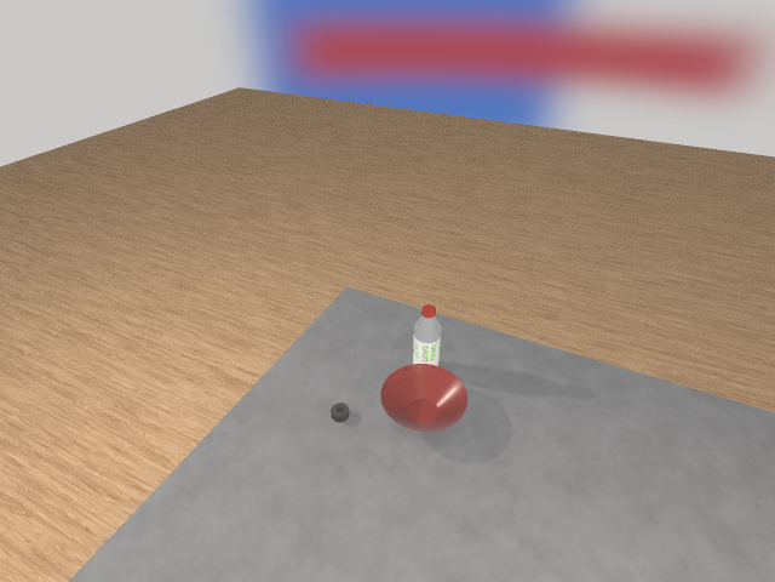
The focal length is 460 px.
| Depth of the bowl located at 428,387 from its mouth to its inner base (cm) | 5.0 centimetres |
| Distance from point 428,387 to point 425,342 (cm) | 10.1 centimetres |
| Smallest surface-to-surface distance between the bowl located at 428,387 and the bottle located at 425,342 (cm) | 0.9 centimetres |
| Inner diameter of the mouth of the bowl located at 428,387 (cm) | 17.6 centimetres |
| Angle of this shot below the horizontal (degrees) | 37 deg |
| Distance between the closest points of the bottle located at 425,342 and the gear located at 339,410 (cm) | 18.3 centimetres |
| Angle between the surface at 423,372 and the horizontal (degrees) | 44 deg |
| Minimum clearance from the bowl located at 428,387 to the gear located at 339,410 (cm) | 7.4 centimetres |
